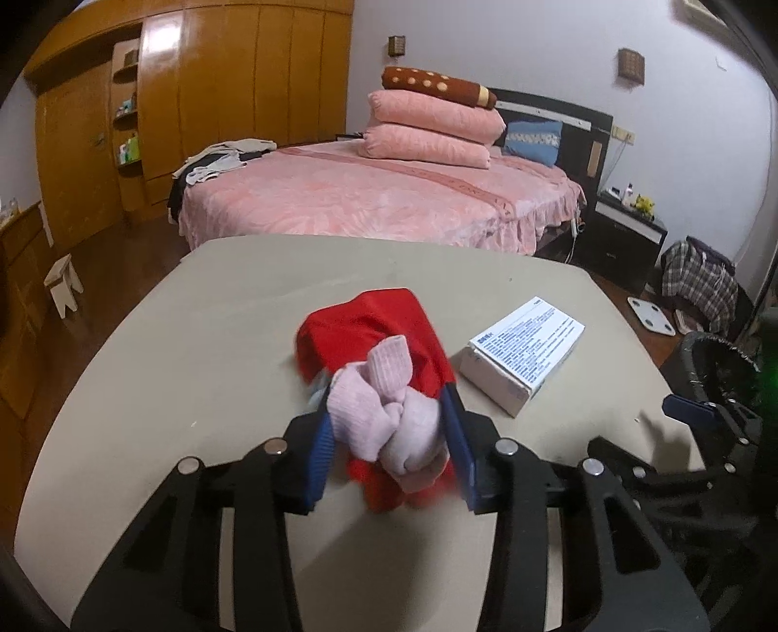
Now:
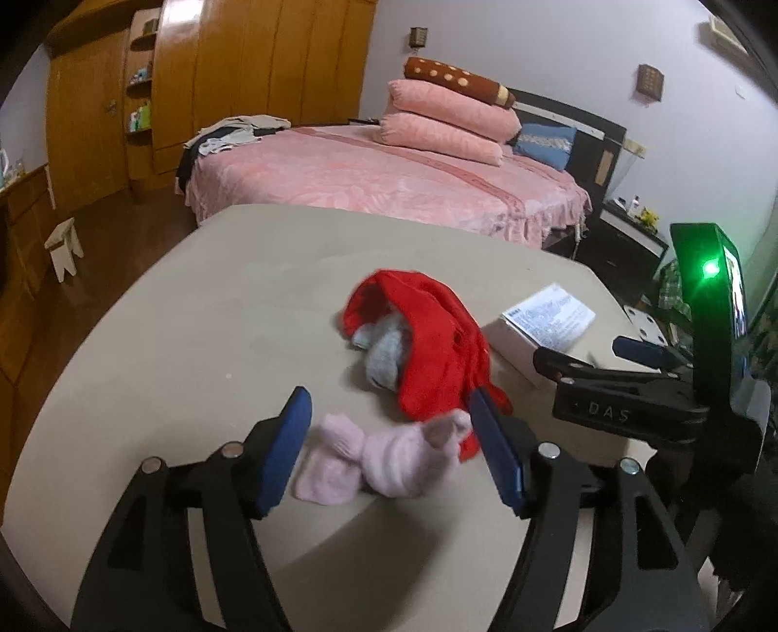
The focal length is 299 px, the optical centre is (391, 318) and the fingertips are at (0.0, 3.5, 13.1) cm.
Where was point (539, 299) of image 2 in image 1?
[516, 318]
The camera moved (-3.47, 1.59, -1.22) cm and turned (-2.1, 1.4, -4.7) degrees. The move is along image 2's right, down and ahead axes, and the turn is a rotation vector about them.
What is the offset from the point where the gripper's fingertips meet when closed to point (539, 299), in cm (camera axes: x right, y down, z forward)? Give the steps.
In image 1: (516, 318)
Lens distortion: too large to triangulate
Depth by eye ~ 23.5 cm
Right of the camera ~ 12.8 cm
Down from the camera ~ -1.7 cm
From the fingertips = (right, down, depth) - fingertips = (12.8, -1.7, 23.5) - (0.0, 3.5, 13.1) = (12.8, -5.2, 10.4) cm
Is that point where the fingertips would close? no
